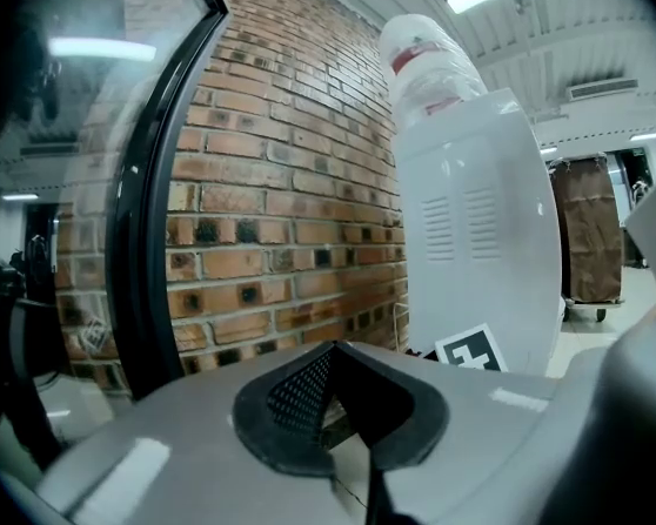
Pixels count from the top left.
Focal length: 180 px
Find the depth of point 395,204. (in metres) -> 0.594 m, roughly.
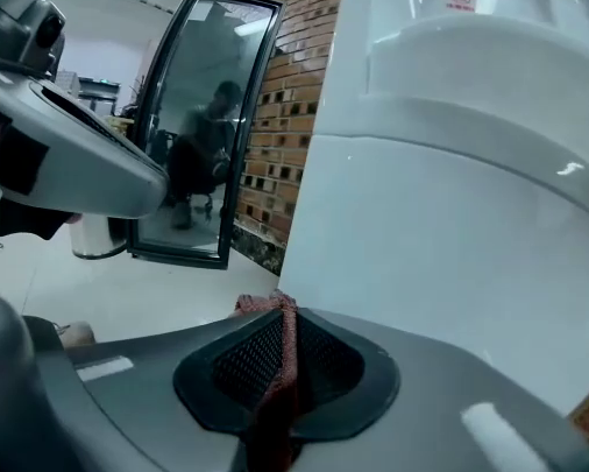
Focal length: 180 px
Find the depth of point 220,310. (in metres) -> 0.437 m, roughly.
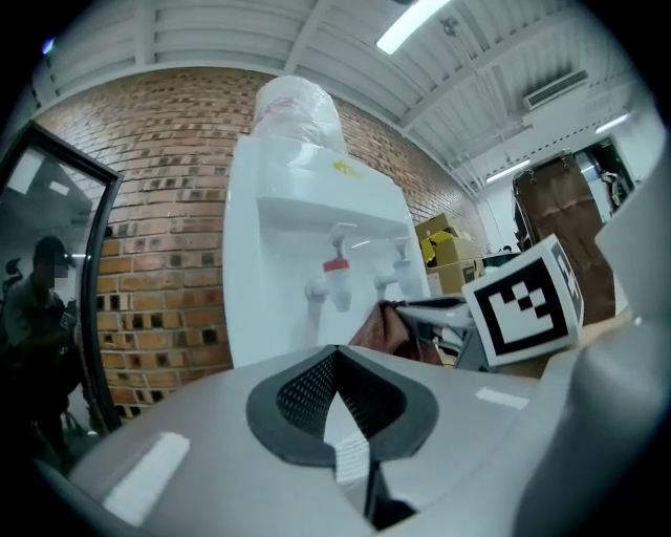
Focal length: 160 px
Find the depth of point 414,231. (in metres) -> 0.273 m, roughly.
